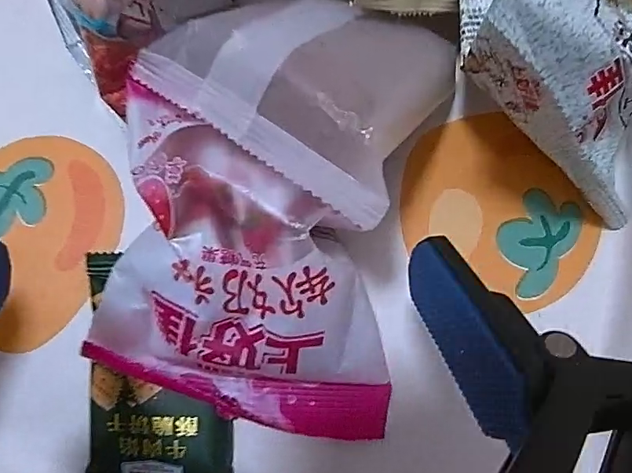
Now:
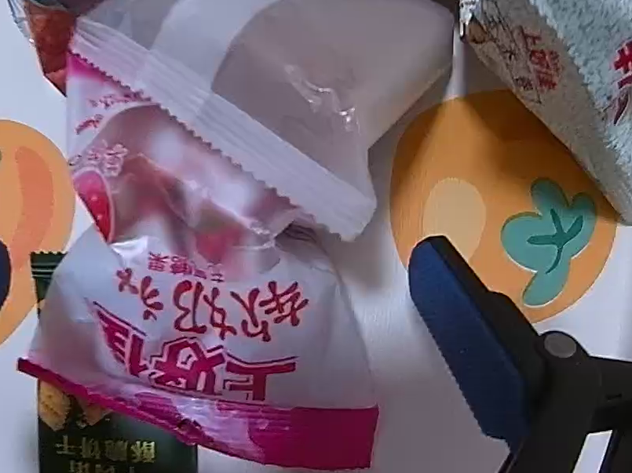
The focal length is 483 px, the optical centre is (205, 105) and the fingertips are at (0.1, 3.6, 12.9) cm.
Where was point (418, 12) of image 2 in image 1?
[425, 45]
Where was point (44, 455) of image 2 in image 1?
[95, 433]
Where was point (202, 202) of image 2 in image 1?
[249, 203]
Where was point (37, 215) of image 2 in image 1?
[89, 220]
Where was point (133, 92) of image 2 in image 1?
[189, 114]
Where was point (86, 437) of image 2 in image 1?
[136, 414]
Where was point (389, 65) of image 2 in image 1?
[401, 92]
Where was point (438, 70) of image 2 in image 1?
[442, 95]
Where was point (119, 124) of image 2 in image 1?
[176, 140]
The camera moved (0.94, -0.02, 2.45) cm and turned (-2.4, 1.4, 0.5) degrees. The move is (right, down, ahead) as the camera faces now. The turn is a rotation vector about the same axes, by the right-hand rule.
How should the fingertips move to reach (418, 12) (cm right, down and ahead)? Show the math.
Match in image 1: (425, 45)
Lens distortion: too large to triangulate
Estimated depth: about 13.2 cm
Right of the camera: about 6.4 cm
Down from the camera: about -2.8 cm
From the fingertips = (right, down, depth) - fingertips = (6.4, -2.8, 13.2) - (0.1, 3.6, 12.9) = (6.3, -6.4, 0.3) cm
Is that point where the fingertips would close? no
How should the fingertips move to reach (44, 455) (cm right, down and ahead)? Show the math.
Match in image 1: (95, 433)
Lens distortion: too large to triangulate
Estimated depth: about 11.1 cm
Right of the camera: about -4.8 cm
Down from the camera: about 10.5 cm
From the fingertips = (right, down, depth) - fingertips = (-4.8, 10.5, 11.1) - (0.1, 3.6, 12.9) = (-4.9, 6.9, -1.8) cm
Is that point where the fingertips would close? no
